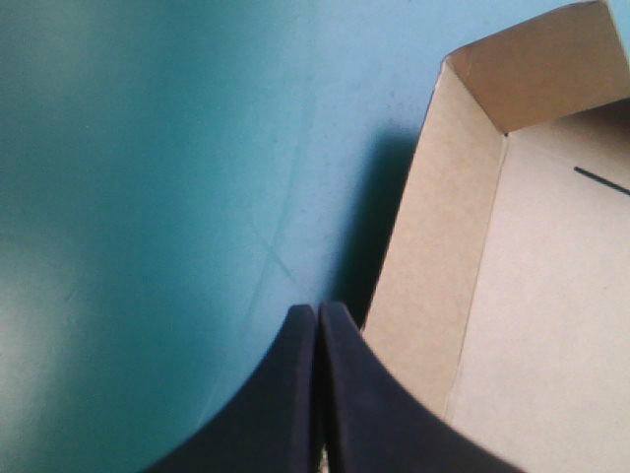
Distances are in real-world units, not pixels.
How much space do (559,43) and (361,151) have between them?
0.447 feet

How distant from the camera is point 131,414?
27.1 centimetres

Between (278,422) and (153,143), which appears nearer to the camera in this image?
(278,422)

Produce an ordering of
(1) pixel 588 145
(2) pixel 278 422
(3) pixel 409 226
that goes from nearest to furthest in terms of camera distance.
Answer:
(2) pixel 278 422
(3) pixel 409 226
(1) pixel 588 145

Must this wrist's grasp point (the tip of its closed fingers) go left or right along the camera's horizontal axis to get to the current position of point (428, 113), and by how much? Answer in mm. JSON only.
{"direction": "right", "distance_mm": 71}

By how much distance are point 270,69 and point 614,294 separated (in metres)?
0.304

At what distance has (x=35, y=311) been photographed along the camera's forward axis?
0.272 meters

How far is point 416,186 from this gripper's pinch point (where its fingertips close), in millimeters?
190

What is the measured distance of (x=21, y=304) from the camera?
271 millimetres

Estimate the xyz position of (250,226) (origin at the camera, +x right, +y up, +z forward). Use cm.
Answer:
(-3.9, -0.9, 31.3)

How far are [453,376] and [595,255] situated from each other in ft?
0.496

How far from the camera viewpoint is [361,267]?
32.5 cm

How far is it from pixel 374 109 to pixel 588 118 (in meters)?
0.186

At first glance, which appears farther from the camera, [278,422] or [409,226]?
[409,226]

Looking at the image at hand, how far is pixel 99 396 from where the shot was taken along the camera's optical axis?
0.270 m

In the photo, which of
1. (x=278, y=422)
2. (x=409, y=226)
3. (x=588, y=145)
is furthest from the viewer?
(x=588, y=145)

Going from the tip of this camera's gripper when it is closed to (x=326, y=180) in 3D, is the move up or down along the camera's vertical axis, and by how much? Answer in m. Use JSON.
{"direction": "up", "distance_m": 0.053}

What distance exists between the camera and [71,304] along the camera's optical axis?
0.277 meters

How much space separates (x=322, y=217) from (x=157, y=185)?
10.8 cm

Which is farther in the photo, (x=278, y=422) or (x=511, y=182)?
(x=511, y=182)

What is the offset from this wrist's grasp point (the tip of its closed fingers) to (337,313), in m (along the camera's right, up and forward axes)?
(0.004, 0.009, -0.011)

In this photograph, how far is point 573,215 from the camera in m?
0.377

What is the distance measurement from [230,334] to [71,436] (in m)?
0.097

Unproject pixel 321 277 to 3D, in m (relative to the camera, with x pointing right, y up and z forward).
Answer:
(0.006, -0.042, 0.316)

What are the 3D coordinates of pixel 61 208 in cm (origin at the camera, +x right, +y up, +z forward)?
(-14.7, 0.2, 28.8)

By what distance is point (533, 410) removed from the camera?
331mm

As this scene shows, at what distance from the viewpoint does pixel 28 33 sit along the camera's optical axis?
30.8cm
